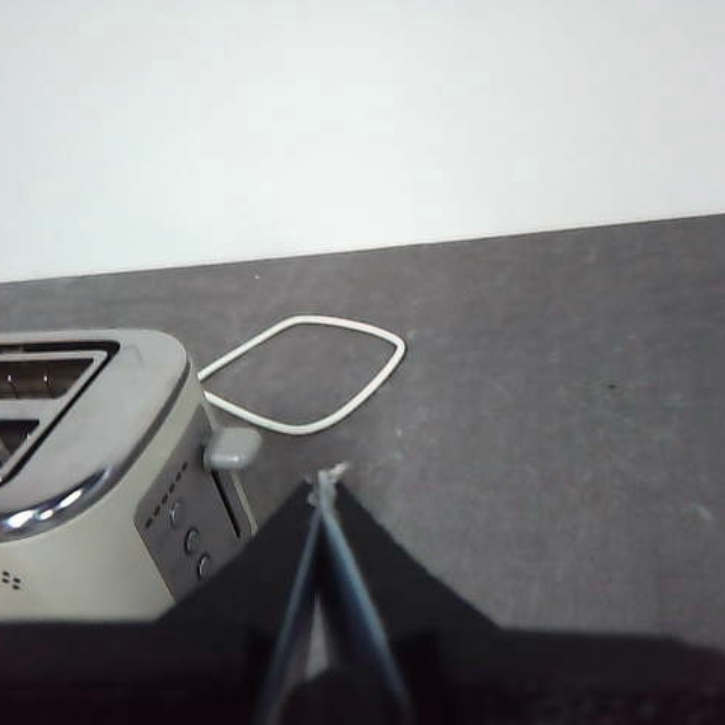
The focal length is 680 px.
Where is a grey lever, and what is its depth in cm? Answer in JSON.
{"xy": [232, 445], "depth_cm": 36.4}
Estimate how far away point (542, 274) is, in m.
0.70
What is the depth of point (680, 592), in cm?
39.1
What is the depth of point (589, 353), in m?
0.58
